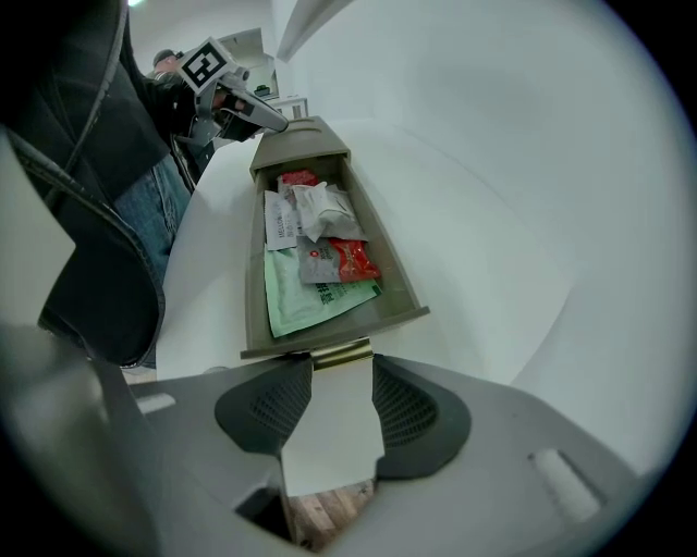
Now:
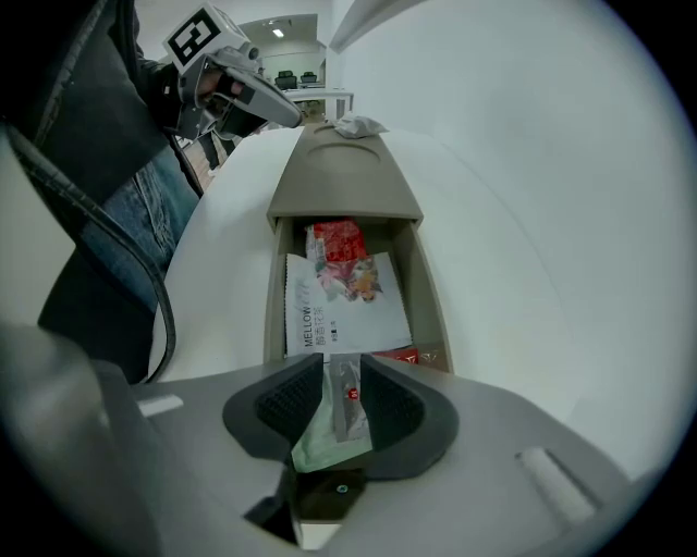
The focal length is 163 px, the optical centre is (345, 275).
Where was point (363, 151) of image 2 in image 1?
[311, 130]
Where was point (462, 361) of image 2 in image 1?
[419, 244]
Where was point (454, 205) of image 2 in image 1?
[396, 157]
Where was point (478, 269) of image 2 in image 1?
[420, 190]
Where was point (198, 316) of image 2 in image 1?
[203, 262]
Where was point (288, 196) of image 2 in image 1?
[263, 157]
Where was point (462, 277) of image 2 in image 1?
[405, 196]
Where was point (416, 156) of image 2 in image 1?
[363, 133]
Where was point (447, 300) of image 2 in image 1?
[394, 209]
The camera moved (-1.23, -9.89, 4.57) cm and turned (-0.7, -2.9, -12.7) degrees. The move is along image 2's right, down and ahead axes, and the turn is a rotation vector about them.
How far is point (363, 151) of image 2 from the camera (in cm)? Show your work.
Same point in image 1: (311, 130)
Lens distortion: too large to triangulate
Depth ≈ 16.6 cm
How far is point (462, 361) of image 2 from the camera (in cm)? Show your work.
Same point in image 1: (419, 244)
Lens distortion: too large to triangulate
Depth ≈ 12.6 cm
